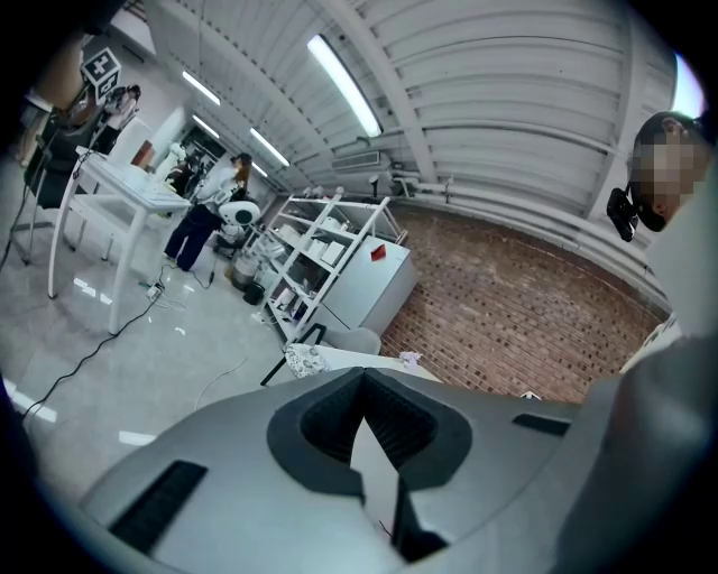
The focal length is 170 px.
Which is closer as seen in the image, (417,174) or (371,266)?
(371,266)

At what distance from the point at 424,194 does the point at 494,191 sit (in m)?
0.90

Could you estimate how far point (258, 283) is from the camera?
229.3 centimetres

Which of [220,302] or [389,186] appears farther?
[389,186]

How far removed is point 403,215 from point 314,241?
1373 millimetres

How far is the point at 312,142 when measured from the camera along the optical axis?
2.61m

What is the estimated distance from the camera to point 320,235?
2.42m

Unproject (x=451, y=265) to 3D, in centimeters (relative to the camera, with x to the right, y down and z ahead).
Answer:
(101.1, -23.1, 178.2)

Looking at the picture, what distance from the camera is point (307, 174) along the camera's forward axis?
4122 millimetres

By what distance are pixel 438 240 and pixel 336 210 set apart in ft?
5.12

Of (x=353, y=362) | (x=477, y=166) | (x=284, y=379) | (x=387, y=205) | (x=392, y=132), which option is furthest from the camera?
(x=387, y=205)

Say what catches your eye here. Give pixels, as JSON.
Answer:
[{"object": "ribbed metal ceiling", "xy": [505, 102]}]

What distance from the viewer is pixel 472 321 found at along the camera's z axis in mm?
1458

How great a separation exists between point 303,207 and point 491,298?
3.70 m

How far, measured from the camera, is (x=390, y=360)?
1.00 metres

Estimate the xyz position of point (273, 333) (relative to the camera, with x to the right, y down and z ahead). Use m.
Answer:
(-1.045, 0.567, 1.822)

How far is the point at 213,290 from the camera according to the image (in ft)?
5.46

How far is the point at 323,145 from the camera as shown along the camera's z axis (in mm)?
2604
